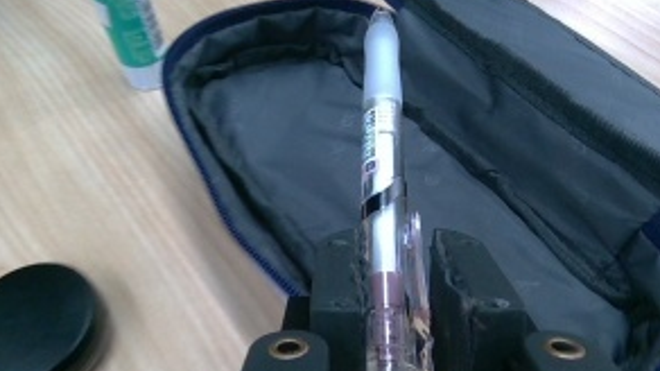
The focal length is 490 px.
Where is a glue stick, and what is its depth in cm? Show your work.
Position in the image: (129, 30)
Edge pixels: (110, 33), (154, 16)
Apparent size = √((154 − 110)² + (33 − 16)²) = 47 px
Actual size ≈ 2.2 cm
Depth = focal length × actual size ÷ apparent size = 490 × 2.2 ÷ 47 = 22.9 cm
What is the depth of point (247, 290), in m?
0.192
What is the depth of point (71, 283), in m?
0.174
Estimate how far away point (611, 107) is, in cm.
19.5
